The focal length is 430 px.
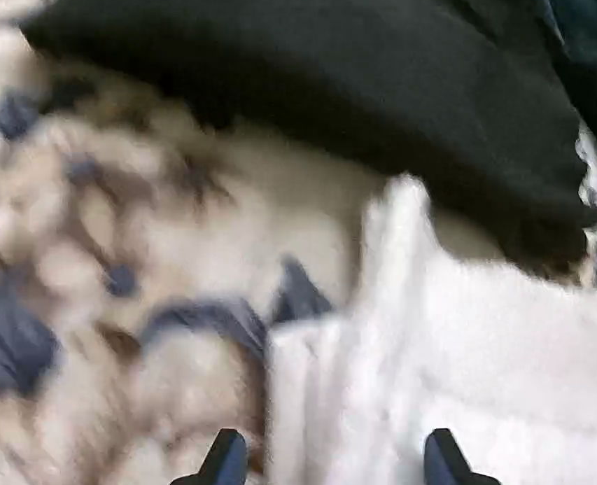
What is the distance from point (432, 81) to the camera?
183 millimetres

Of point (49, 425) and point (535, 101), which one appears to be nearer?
point (49, 425)

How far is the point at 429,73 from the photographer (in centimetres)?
18.4

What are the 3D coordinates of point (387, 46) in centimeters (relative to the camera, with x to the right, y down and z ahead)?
(3.7, -8.9, 17.4)

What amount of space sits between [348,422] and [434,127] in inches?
4.79

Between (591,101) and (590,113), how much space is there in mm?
13

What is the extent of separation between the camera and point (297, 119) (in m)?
0.17

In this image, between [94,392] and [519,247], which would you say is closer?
[94,392]

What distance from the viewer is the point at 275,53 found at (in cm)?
14.5

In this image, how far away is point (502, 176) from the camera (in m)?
0.19

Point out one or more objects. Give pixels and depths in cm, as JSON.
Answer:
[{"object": "folded black garment", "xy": [330, 32], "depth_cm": 15.9}, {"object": "white knit sweater", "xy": [505, 382], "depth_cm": 16.5}]

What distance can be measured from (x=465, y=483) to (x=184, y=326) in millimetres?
100

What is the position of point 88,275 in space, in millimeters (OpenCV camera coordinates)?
(-68, 8, 127)

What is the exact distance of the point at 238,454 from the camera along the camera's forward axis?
0.11 meters

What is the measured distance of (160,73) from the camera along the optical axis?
155 millimetres

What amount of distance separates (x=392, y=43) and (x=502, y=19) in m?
0.16

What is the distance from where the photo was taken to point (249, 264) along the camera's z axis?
15.9 centimetres
